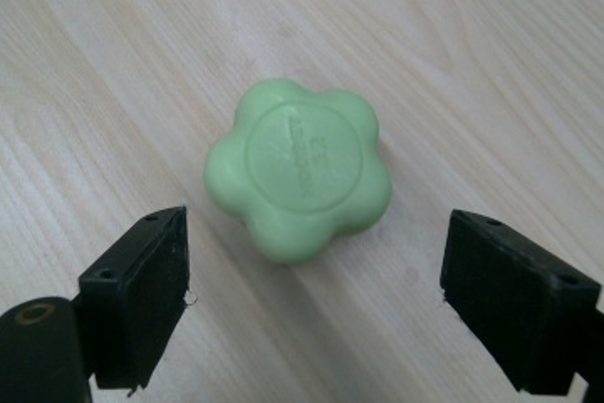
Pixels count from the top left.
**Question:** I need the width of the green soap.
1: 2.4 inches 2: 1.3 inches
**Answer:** 1

